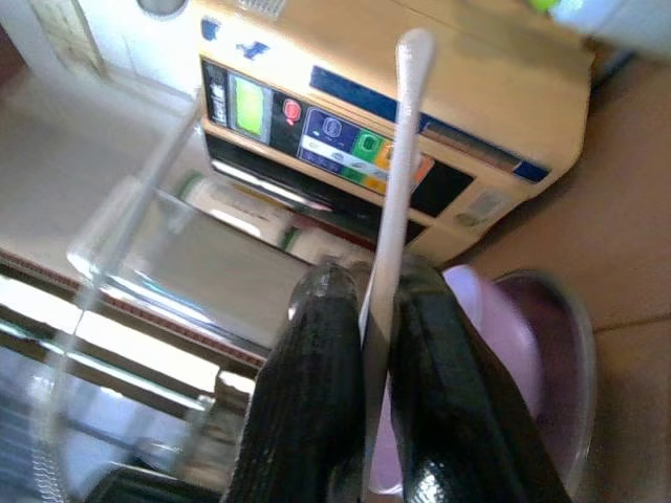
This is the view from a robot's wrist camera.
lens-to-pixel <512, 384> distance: 0.06 m
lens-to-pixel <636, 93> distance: 0.27 m
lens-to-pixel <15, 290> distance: 0.94 m
